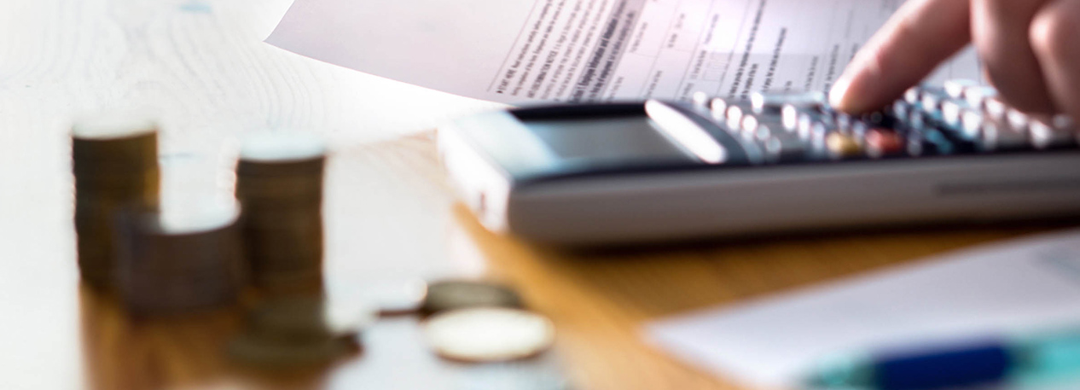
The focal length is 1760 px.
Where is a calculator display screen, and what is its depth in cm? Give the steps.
Location: (606, 141)
Opposite edges: (524, 123), (688, 158)
Size in pixels = √((688 − 524)² + (158 − 123)²) = 168 px
Real size ≈ 3.8 cm
Distance = focal length × real size / size in pixels = 1760 × 3.8 / 168 = 39.8 cm
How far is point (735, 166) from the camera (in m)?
0.374
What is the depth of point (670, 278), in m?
0.357
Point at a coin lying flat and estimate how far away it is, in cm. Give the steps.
Location: (488, 334)
Opposite edges: (425, 334), (554, 334)
Size in pixels = 554 − 425 = 129 px
Real size ≈ 2.4 cm
Distance = focal length × real size / size in pixels = 1760 × 2.4 / 129 = 32.7 cm
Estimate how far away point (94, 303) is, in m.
0.352
